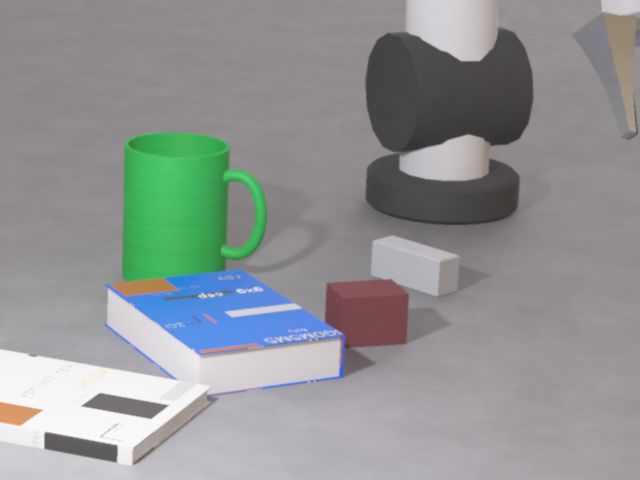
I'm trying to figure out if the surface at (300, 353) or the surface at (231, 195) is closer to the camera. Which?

the surface at (300, 353)

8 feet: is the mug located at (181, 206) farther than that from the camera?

no

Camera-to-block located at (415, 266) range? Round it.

6 feet

